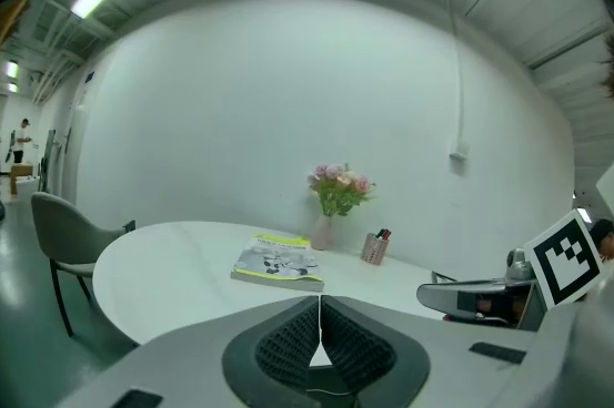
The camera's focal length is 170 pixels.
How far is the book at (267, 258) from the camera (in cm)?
41.4
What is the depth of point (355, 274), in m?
0.474
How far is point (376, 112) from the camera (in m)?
0.669
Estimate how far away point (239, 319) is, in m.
0.071
